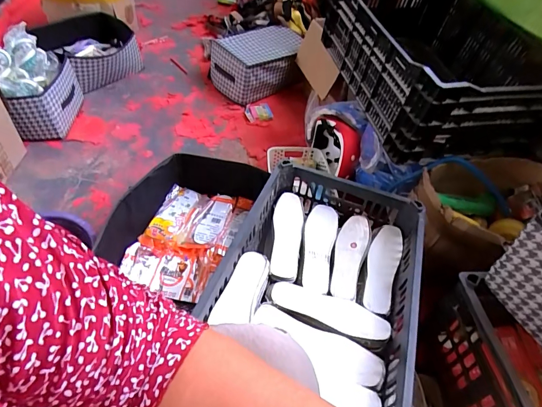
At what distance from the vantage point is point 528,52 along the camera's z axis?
2.927ft

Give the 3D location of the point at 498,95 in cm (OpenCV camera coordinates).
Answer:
(48.0, -22.8, 75.1)

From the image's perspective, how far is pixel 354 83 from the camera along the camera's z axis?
1009mm

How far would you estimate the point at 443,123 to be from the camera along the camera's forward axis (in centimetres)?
78.1

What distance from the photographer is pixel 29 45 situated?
4.242 ft

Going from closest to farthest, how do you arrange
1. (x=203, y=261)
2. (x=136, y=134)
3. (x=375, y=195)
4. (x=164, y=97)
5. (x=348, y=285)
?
(x=348, y=285)
(x=375, y=195)
(x=203, y=261)
(x=136, y=134)
(x=164, y=97)

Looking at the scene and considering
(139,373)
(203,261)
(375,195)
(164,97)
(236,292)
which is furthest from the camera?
(164,97)

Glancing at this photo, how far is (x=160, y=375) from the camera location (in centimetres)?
26.1

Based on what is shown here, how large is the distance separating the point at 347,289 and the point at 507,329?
41.3 cm

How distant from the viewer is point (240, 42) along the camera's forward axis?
1.455 metres

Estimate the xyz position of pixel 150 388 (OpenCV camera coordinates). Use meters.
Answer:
(-0.088, 0.134, 0.258)

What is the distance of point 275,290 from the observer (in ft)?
2.300

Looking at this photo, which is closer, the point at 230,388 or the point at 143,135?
the point at 230,388

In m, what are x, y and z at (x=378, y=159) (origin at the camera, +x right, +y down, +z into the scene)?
(0.297, -0.123, 0.979)

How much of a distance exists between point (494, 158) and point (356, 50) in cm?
45.5

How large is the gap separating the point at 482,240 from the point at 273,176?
0.463 metres

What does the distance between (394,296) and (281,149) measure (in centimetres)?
63.8

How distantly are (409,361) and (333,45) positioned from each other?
0.955 meters

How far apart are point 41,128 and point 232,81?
2.490ft

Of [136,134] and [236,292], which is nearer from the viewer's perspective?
[236,292]

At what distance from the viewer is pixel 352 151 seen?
116.7 centimetres

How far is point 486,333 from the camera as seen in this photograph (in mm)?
640

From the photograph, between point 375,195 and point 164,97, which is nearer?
point 375,195
